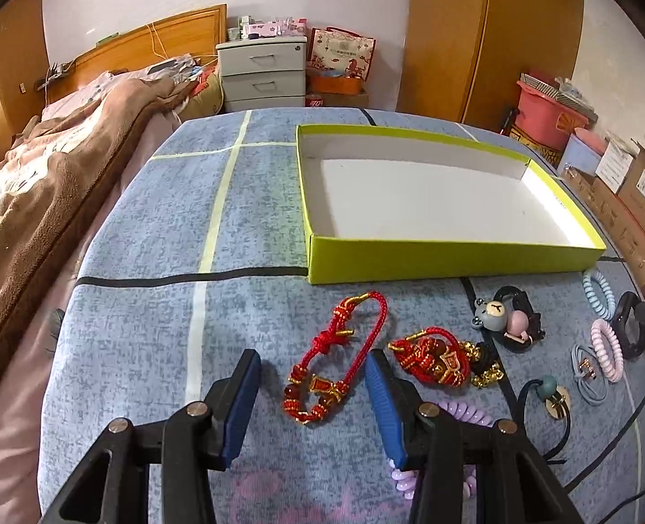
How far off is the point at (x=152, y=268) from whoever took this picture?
14.7 centimetres, roughly.
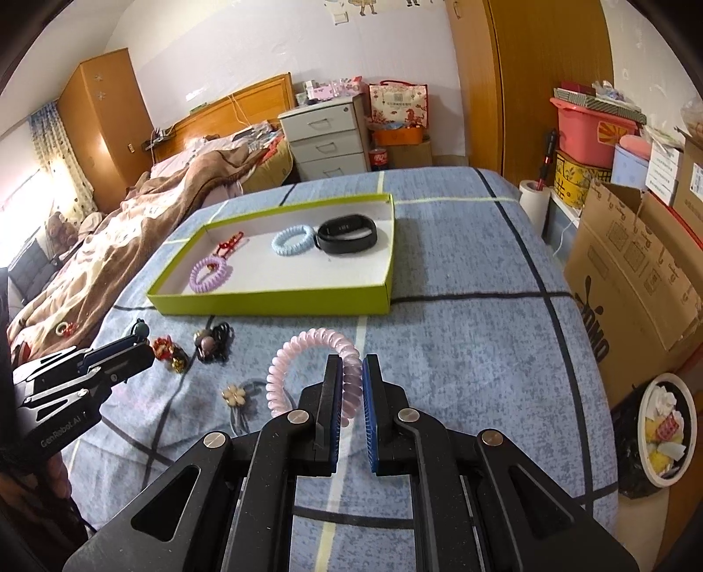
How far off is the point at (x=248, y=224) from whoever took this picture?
34.1 centimetres, roughly.
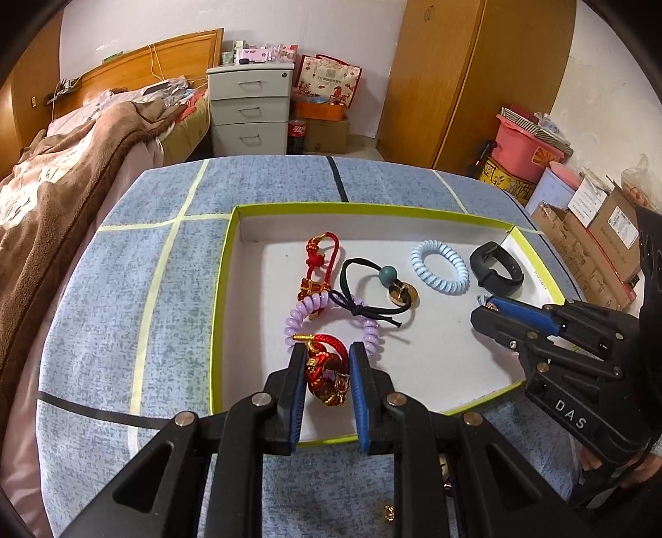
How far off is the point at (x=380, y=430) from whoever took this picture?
6.5 centimetres, roughly.
